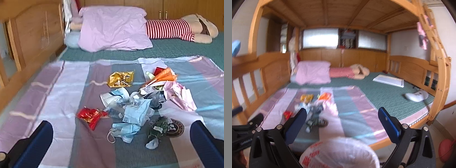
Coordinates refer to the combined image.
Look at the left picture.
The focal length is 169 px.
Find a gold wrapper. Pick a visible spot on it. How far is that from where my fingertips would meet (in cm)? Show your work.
Where the fingertips would meet: at (121, 118), depth ≈ 13.1 cm
Gold wrapper: at (120, 78), depth ≈ 67.6 cm
Ahead = object depth - fingertip depth = 67.6 - 13.1 = 54.5 cm
Right of the fingertips ≈ -0.2 cm
Down from the fingertips ≈ -1.7 cm
Straight-line distance = sqrt(ahead^2 + right^2 + down^2) = sqrt(54.5^2 + (-0.2)^2 + (-1.7)^2) = 54.5 cm
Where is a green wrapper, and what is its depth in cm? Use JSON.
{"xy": [159, 127], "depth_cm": 41.0}
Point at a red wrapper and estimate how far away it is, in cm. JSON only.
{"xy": [91, 115], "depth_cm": 50.2}
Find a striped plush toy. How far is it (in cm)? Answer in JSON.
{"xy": [183, 29], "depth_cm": 127.7}
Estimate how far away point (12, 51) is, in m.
0.599
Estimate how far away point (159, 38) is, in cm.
129.5
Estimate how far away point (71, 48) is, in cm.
116.1
